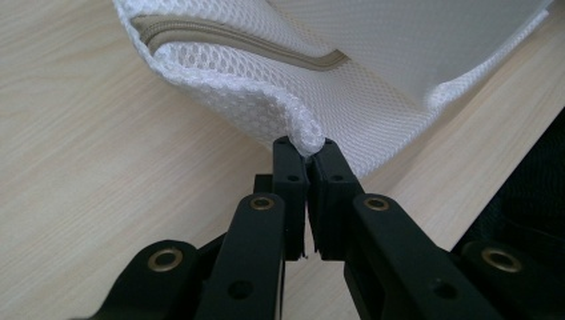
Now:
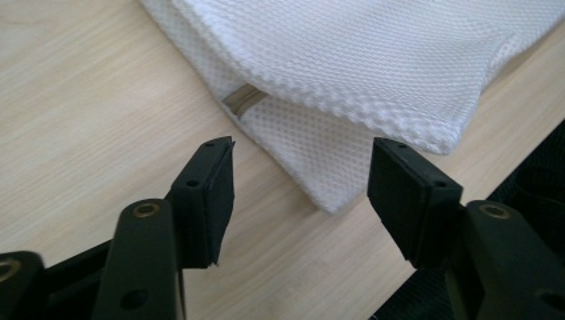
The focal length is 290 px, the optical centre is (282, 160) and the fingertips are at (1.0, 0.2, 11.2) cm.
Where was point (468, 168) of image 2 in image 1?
[437, 209]
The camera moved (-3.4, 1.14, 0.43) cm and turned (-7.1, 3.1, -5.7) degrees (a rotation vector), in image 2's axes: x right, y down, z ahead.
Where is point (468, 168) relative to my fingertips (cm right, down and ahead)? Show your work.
Match in image 1: (437, 209)
Lens distortion: small
Without the rotation = (437, 209) rotated by (7.1, -3.1, 5.7) degrees = (412, 186)
Parallax in x = 412 - 468 = -56 px
Pixels from centre = 412 - 282 = 130 px
Depth = (focal length * move right - pixels from centre * move ahead) / parallax = (290 * (-3.4) - 130 * 0.43) / (-56) = (-986 - 55.9) / (-56) = -1041.9 / (-56) = 18.6 cm
Right of the camera = (x - centre x) * depth / focal length = (468 - 282) * 18.6 / 290 = 11.9 cm
Down from the camera = (y - centre y) * depth / focal length = (168 - 160) * 18.6 / 290 = 0.5 cm
From the fingertips = (right, down, depth) - fingertips = (11.9, 0.5, 18.6) - (1.0, 0.2, 11.2) = (10.9, 0.3, 7.4) cm
Would the fingertips close on that exact spot? no
